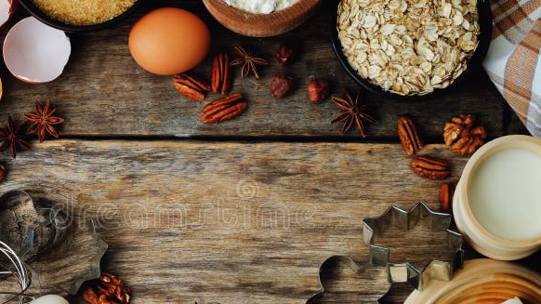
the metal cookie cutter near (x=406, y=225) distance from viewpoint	70.4 cm
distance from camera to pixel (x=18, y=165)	71.7 cm
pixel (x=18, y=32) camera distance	70.7 cm
